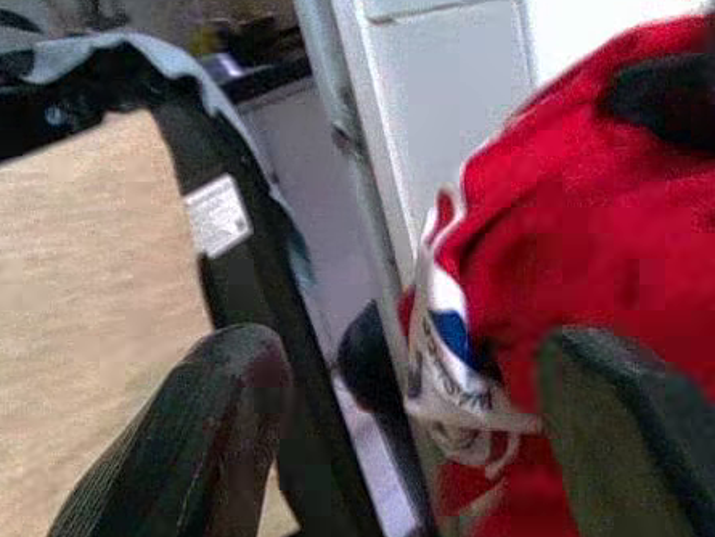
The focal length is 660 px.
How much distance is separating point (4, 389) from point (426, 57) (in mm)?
310

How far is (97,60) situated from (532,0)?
1.037 feet

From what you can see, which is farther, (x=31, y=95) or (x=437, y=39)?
(x=31, y=95)

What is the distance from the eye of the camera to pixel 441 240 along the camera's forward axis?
20.0 centimetres

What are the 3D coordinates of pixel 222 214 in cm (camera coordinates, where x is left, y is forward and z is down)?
(9.0, 43.9, -3.5)

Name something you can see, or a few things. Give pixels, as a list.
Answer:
- red garment (648,315)

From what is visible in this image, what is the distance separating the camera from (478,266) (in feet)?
0.65

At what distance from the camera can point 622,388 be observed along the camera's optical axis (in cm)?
7.5

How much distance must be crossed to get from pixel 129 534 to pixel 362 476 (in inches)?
21.58

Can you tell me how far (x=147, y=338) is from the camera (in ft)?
1.28

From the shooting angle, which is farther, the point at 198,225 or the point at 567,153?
the point at 198,225

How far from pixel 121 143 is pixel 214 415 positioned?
1.138ft

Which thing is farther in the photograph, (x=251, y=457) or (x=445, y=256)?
(x=445, y=256)

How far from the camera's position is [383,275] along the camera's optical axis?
530 mm

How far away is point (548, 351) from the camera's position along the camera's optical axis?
10.1 cm

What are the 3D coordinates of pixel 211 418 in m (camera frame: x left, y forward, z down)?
(0.016, 0.070, 0.016)

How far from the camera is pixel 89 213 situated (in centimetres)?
36.8

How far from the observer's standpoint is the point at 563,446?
9.7 centimetres
